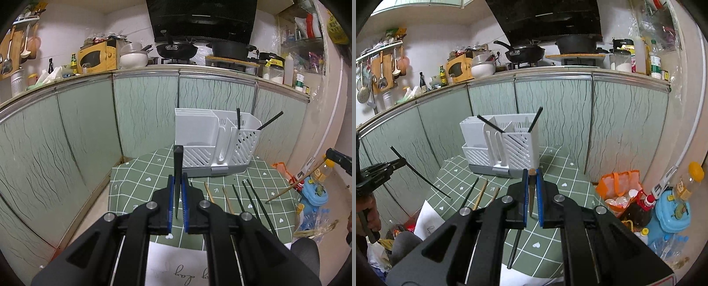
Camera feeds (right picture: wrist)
**Depth of the spot at pixel <493, 51> from the viewer? Round it. Spell it out.**
one hundred twenty-nine centimetres

**For my depth test, please say which of the spot at pixel <474, 201> and the orange bag located at <618, 187> is the farther object.**
the orange bag located at <618, 187>

**Guess how far the spot at pixel <508, 151> is from the lens. Round it. Spell it out.**
thirty-seven centimetres

**How far does the camera sit from the spot at pixel <517, 96>? Round it. Spell it out.**
seventy-nine centimetres

**Need depth of the spot at pixel <596, 183> from the camera. Round it. Spell it out.**
eighty-one centimetres

**Work out whether the spot at pixel <495, 80> or the spot at pixel <480, 198> is the more distant one.**
the spot at pixel <495, 80>

**Please give distance of the spot at pixel <474, 201> from the orange bag located at <618, 187>. Round it. Spell it out.**
sixty-five centimetres

